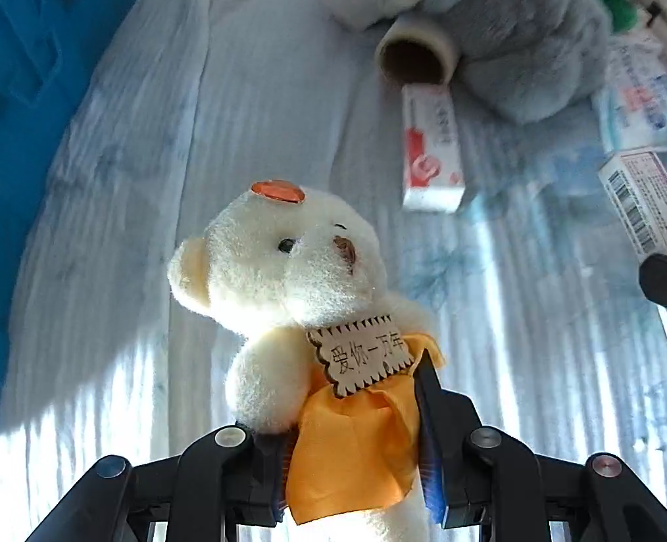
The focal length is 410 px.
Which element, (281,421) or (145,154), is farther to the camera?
(145,154)

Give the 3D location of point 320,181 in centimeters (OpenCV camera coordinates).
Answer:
(-0.7, -4.5, 20.1)

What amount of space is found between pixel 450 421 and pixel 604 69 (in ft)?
0.74

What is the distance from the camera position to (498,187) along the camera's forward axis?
0.636 feet

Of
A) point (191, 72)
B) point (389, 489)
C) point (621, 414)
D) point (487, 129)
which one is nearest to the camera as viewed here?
point (389, 489)

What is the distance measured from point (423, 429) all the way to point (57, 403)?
182 mm

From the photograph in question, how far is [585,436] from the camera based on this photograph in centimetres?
14.2

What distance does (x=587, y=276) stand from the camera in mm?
171

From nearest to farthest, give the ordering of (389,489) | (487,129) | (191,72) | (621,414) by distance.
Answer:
(389,489), (621,414), (487,129), (191,72)

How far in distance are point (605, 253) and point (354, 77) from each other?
178 millimetres

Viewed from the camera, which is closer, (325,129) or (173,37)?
(325,129)

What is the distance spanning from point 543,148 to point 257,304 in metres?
0.20

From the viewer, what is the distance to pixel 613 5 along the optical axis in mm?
200

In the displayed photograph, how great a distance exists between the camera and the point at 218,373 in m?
0.17

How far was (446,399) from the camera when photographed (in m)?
0.09

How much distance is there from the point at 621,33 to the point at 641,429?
0.29 m

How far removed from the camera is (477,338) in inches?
6.48

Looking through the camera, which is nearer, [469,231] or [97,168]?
[469,231]

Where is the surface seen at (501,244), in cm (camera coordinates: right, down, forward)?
(8.0, -1.2, 18.1)

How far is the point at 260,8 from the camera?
276mm

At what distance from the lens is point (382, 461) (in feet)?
0.25

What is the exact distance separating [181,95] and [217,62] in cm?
3.7

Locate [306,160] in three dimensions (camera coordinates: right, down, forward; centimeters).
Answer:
(-1.5, -5.8, 20.7)
